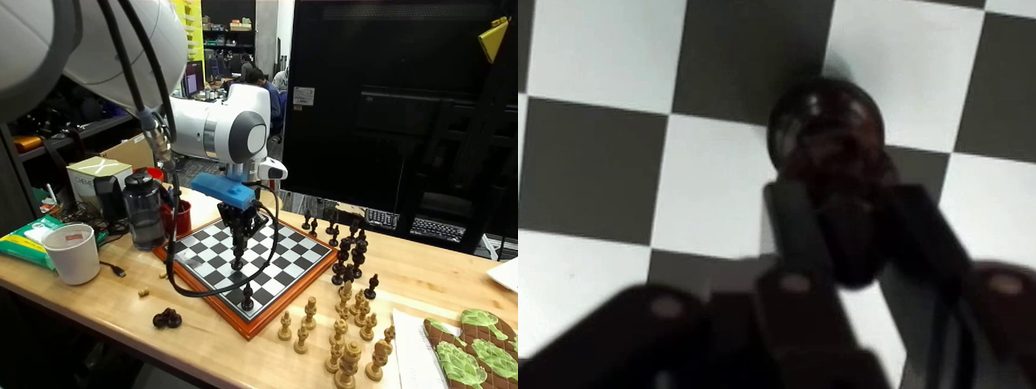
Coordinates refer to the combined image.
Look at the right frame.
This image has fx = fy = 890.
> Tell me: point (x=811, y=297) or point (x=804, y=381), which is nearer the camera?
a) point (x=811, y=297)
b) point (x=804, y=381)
b)
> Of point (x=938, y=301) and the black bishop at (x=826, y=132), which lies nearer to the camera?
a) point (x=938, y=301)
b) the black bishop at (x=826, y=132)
a)
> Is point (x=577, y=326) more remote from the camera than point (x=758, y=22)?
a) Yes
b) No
b)
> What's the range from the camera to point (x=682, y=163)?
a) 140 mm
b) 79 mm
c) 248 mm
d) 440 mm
c)
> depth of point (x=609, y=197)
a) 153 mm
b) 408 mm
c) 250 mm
c)
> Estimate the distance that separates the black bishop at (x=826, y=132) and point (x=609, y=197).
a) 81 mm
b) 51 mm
a)
